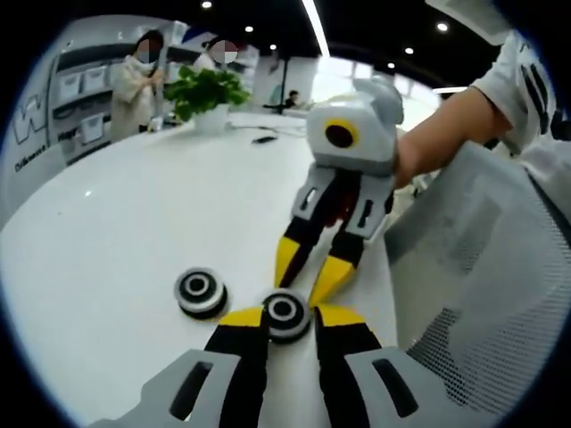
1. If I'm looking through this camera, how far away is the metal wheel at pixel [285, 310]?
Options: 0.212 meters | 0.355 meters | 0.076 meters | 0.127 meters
0.127 meters
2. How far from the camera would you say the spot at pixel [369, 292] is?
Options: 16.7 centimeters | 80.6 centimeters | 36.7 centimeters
16.7 centimeters
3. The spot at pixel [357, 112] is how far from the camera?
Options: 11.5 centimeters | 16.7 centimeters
11.5 centimeters
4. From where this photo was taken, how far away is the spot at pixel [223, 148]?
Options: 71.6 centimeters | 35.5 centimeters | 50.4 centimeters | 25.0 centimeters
50.4 centimeters
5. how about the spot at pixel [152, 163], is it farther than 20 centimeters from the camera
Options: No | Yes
Yes
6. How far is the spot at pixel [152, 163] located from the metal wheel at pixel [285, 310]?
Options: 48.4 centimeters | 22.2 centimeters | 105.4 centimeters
48.4 centimeters
